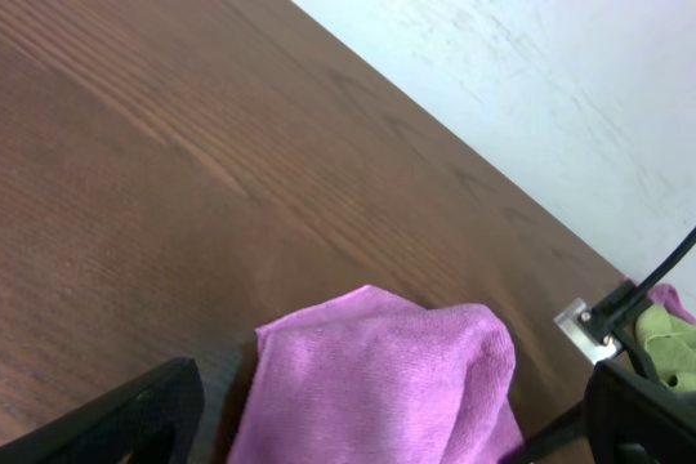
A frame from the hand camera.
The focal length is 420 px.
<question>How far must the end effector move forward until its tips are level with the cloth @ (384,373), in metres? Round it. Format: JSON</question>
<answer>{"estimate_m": 0.09}</answer>
